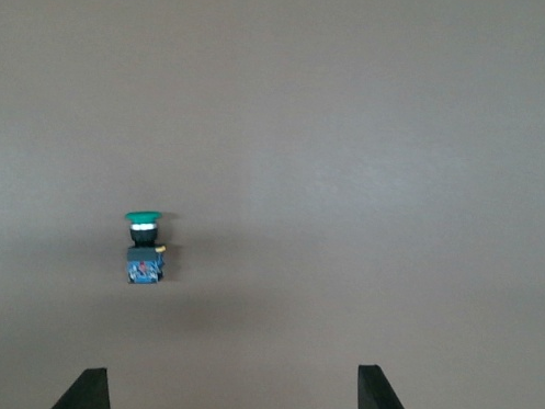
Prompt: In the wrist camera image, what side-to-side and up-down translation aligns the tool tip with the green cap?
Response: 0.120 m left; 0.027 m up.

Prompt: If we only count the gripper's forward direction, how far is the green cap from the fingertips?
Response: About 0.304 m.

